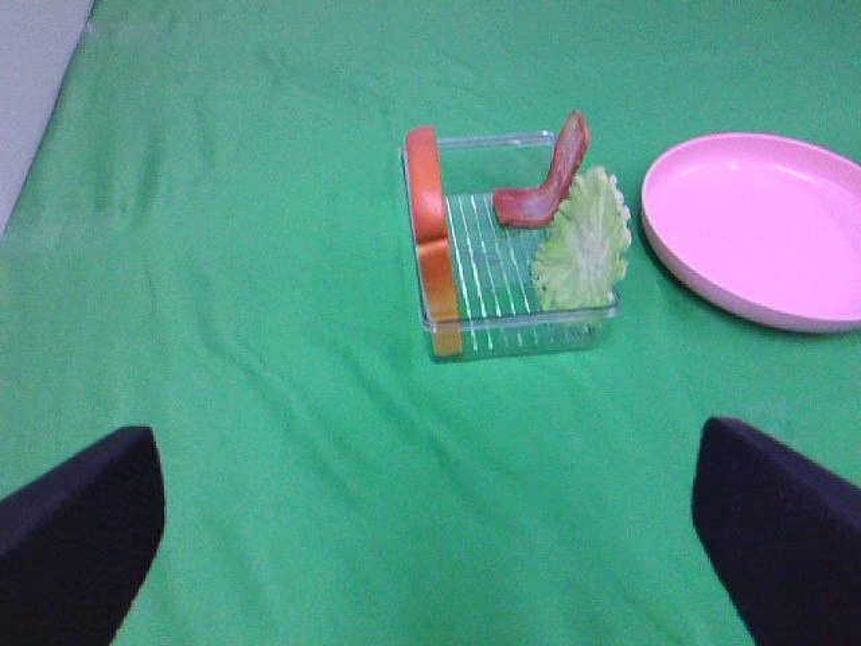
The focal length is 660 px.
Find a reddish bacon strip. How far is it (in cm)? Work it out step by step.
Location: (525, 207)
Edges: (504, 224), (589, 138)
Size in the image = sqrt((589 - 504)**2 + (224 - 138)**2) = 121 px
True size ~ 9.8 cm
Depth = focal length * true size / size in the image = 660 * 9.8 / 121 = 53.5 cm
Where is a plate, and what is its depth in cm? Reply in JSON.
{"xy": [751, 214], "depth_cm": 55.8}
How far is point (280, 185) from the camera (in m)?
0.586
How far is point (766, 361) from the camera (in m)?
0.466
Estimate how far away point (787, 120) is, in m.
0.652
